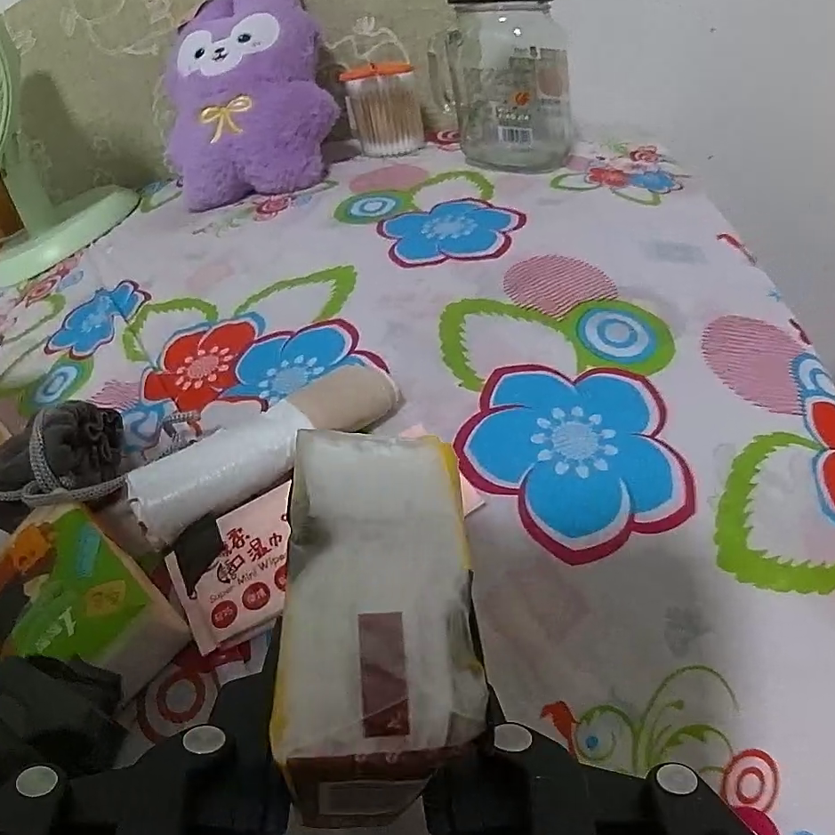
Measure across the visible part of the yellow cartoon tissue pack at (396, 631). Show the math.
True span ~ 2.9 cm
Edge pixels: (282, 626), (475, 636)
Apparent span = sqrt((475 - 282)**2 + (636 - 626)**2) = 193 px
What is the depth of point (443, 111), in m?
0.401
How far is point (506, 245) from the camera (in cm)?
25.5
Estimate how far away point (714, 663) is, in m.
0.116
